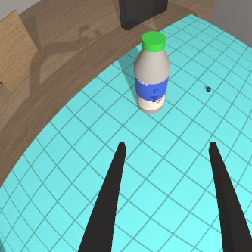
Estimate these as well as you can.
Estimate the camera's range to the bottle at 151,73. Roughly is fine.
It's 0.2m away.
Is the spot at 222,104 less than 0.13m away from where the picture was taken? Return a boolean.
false
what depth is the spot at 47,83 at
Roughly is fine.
Roughly 1.6m.
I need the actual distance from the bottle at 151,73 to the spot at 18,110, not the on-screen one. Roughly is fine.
The distance is about 1.8m.
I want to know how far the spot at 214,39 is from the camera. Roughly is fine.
The depth is 0.4m.
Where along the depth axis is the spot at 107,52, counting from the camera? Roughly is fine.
Roughly 1.7m from the viewpoint.
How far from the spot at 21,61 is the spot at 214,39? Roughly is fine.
Looks like 1.9m.
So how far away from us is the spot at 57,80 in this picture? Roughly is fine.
I'd estimate 1.6m.
